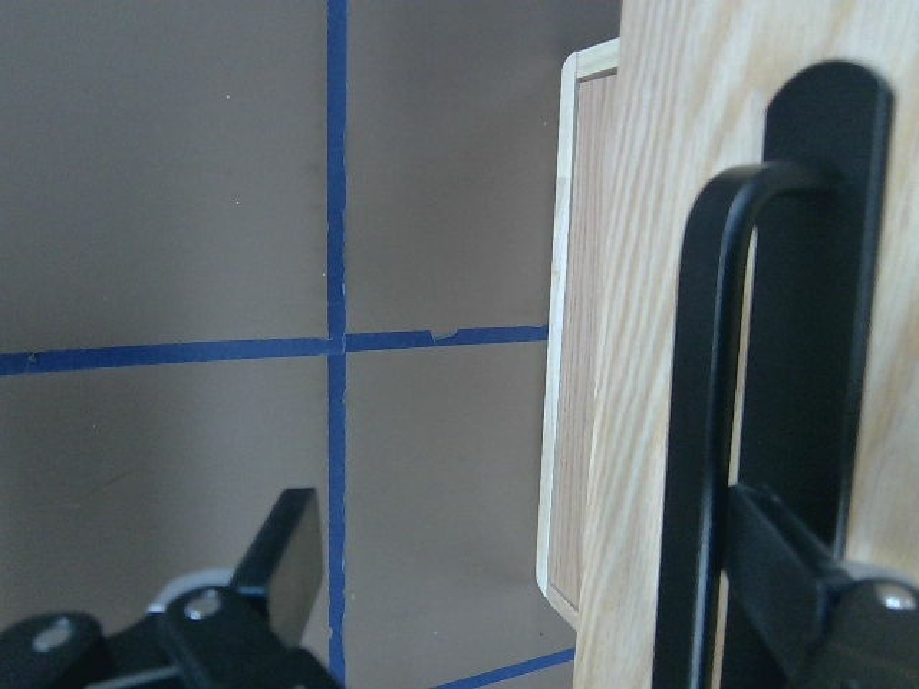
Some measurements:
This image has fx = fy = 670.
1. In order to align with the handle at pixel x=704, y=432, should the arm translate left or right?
The answer is right.
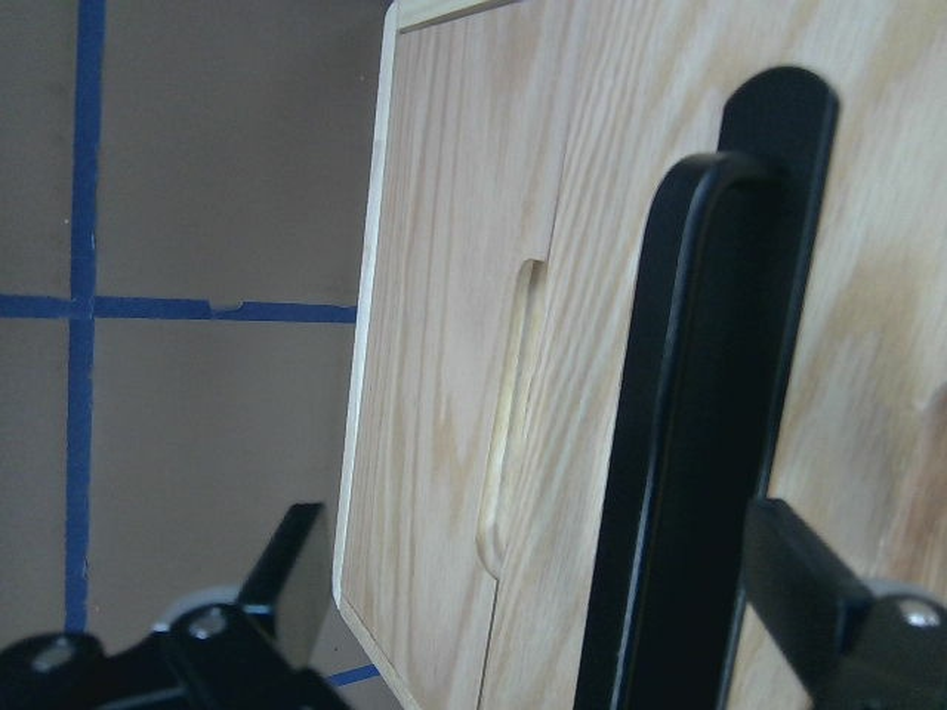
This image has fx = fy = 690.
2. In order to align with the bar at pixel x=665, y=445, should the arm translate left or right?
The answer is right.
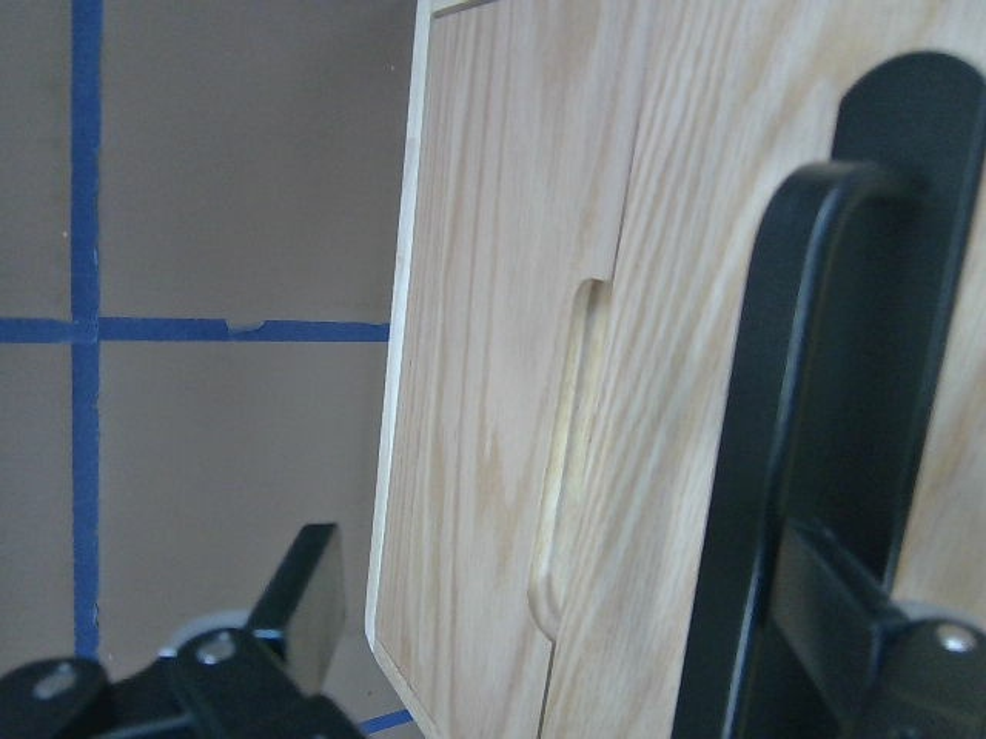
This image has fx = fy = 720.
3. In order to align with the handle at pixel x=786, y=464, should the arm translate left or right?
The answer is right.
